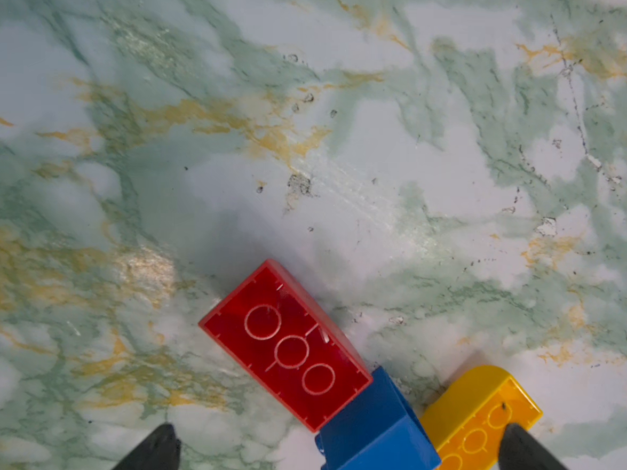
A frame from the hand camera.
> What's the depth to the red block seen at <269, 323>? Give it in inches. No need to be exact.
5 in
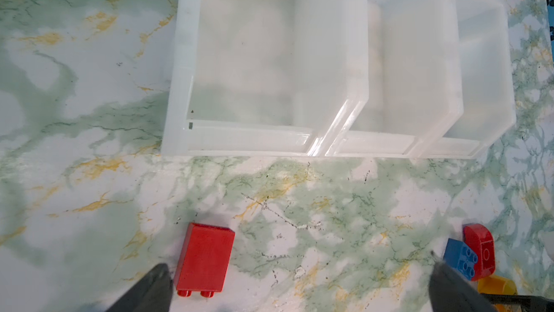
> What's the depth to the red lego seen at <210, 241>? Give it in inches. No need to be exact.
8 in
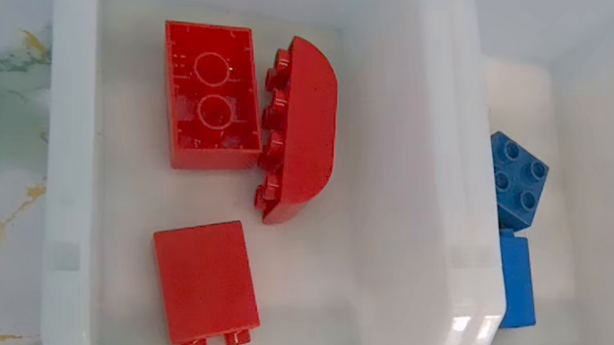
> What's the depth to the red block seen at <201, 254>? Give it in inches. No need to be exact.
9 in
